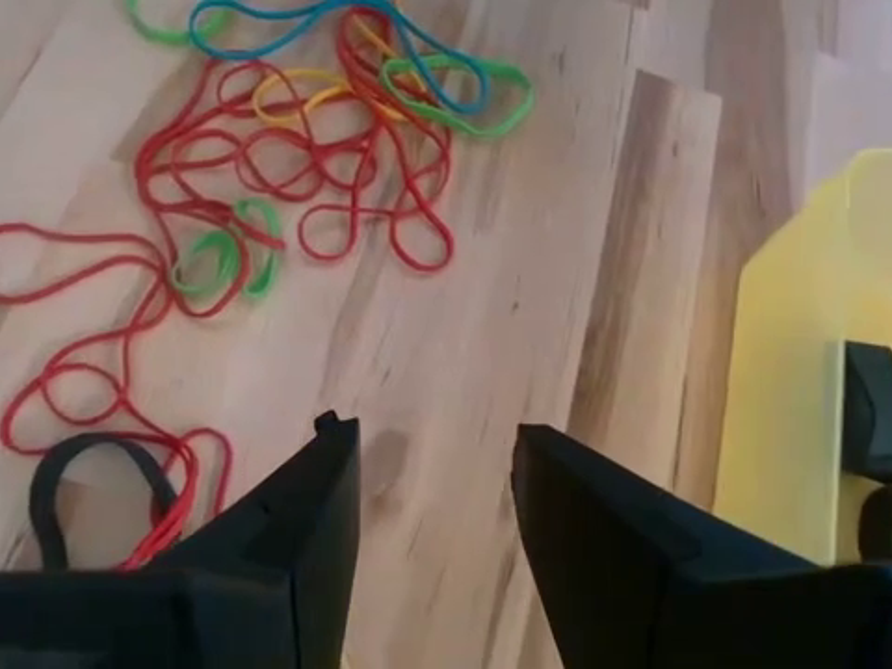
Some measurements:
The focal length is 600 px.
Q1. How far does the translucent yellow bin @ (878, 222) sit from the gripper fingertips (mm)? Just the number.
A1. 225

